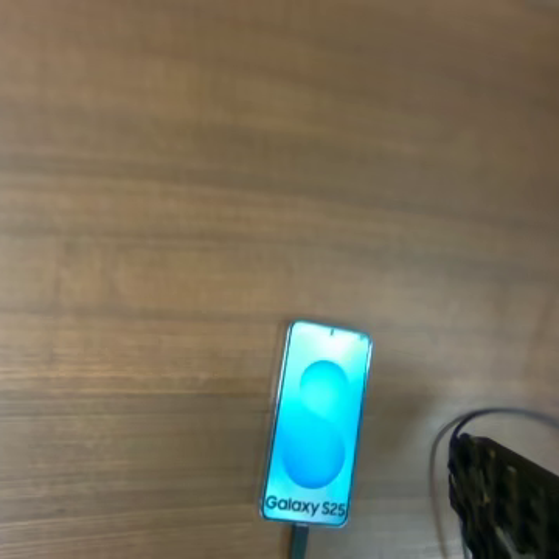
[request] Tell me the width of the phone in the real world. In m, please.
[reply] The real-world width of the phone is close to 0.07 m.
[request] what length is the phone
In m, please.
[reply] Tip to tip, the phone measures about 0.15 m.
